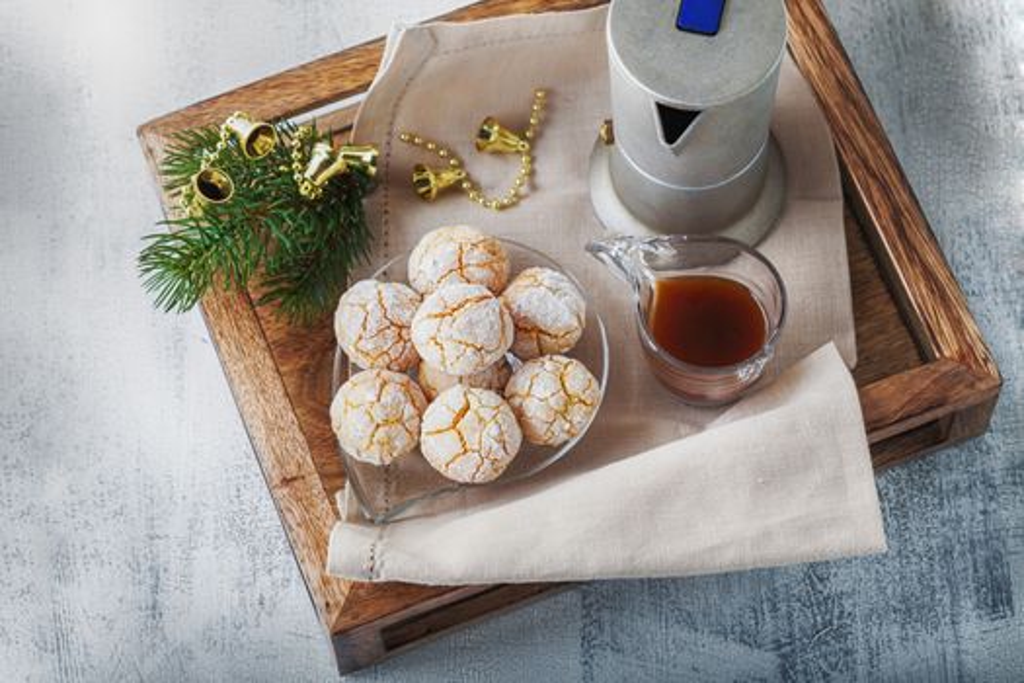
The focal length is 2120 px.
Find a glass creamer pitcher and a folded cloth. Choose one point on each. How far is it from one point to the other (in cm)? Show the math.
Glass creamer pitcher: at (701, 311), depth ≈ 96.7 cm
Folded cloth: at (664, 504), depth ≈ 92.0 cm
Offset across the image ≈ 8.7 cm
Depth offset = 96.7 − 92.0 = 4.7 cm
Straight-line distance = √(offset across the image² + depth offset²) = √(8.7² + 4.7²) = 9.9 cm
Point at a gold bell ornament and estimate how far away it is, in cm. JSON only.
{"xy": [336, 164], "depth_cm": 96.0}
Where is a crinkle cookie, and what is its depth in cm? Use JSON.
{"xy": [471, 434], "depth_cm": 90.7}
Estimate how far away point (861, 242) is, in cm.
99.4
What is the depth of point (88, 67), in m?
1.234
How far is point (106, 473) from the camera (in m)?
1.156
